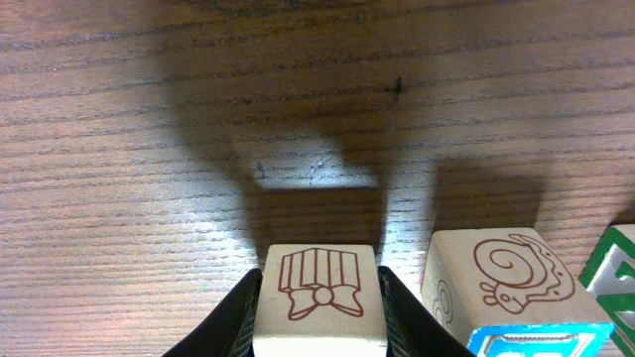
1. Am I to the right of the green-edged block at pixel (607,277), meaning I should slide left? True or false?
False
